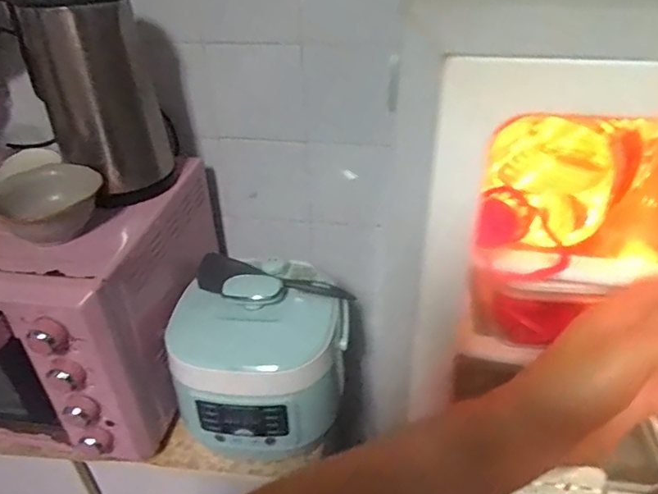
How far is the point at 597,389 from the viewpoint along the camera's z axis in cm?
24.9

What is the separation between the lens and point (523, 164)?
0.426 m

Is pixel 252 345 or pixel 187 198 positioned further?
pixel 187 198

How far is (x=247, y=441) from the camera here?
0.690m

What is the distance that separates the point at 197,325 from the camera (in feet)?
2.285

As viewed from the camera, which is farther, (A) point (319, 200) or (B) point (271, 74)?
(A) point (319, 200)

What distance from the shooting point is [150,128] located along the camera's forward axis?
2.292 feet

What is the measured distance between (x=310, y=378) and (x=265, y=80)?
1.499ft

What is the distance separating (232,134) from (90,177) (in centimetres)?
24.4

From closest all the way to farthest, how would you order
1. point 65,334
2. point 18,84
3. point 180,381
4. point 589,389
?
point 589,389
point 65,334
point 180,381
point 18,84

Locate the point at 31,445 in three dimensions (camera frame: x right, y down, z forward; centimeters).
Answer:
(-43.1, 28.8, 75.4)

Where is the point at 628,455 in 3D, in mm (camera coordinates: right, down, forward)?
(338, 236, 586)

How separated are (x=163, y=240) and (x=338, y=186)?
0.329 metres

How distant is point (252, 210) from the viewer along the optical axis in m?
0.908

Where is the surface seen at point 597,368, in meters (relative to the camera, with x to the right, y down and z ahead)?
(0.130, 0.059, 0.251)

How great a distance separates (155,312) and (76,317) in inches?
5.10

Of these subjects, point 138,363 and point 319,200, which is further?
point 319,200

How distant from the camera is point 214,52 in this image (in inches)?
31.16

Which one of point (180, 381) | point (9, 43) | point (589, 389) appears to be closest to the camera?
point (589, 389)

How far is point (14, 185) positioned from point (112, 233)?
0.420 feet

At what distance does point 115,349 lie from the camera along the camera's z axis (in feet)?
2.043

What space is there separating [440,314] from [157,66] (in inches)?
26.19

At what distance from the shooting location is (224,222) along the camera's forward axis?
3.034 ft
